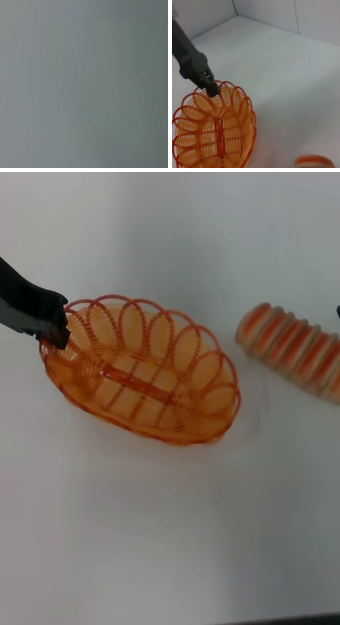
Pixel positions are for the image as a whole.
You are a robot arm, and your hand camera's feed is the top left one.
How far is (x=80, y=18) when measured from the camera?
0.293 m

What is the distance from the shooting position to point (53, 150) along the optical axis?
266 millimetres

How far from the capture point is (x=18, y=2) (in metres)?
0.288

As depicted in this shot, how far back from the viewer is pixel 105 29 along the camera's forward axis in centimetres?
29.4

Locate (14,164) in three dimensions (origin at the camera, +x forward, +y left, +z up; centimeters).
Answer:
(25.9, 3.4, -4.0)

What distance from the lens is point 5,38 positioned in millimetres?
280

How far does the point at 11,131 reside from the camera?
0.264 m

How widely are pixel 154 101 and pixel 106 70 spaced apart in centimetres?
3.1

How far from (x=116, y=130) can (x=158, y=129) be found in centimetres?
2.3

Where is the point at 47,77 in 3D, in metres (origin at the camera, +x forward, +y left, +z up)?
(0.278, 0.019, 0.003)

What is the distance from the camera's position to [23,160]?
0.855 ft

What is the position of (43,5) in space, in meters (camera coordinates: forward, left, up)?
(0.290, 0.022, 0.042)

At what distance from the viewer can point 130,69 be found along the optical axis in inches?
11.38

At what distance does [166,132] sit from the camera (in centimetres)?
28.2
